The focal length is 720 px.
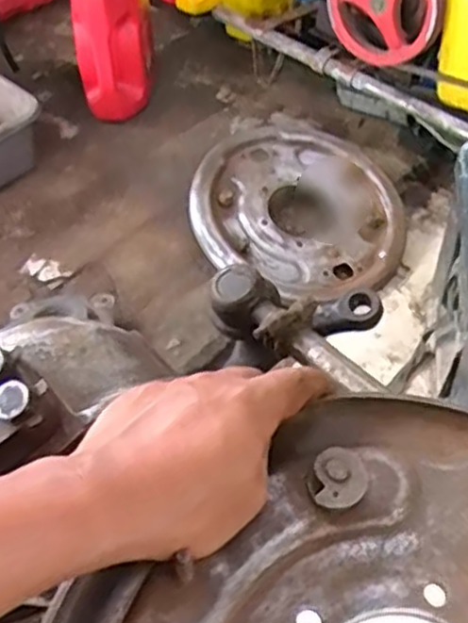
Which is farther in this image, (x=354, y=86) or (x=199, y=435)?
(x=354, y=86)

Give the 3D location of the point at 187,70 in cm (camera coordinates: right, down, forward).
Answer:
(-8.3, -42.9, 125.0)

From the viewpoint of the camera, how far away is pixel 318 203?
991 millimetres

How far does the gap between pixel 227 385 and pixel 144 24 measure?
876 mm

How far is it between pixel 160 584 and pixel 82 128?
0.92m

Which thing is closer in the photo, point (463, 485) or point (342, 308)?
point (463, 485)

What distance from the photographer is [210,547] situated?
32.6cm

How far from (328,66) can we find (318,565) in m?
0.87

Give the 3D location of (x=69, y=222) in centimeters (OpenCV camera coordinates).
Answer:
(-23.1, -12.5, 101.5)

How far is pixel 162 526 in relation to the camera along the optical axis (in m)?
0.31

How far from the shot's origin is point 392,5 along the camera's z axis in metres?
0.93

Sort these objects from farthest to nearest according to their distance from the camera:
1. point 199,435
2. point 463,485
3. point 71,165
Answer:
point 71,165 > point 463,485 > point 199,435

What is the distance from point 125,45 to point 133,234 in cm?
30.4

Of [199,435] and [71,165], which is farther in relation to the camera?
[71,165]

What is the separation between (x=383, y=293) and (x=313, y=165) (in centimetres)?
21.2

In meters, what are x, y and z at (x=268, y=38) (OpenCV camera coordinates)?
(0.052, -0.419, 1.069)

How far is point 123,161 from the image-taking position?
1094mm

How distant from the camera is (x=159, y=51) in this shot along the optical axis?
127.5 cm

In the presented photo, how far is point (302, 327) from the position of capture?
1.522ft

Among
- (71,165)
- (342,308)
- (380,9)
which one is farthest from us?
(71,165)

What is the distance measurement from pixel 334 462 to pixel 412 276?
64.0cm

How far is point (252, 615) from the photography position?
12.76 inches

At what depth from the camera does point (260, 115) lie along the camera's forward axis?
1156 millimetres
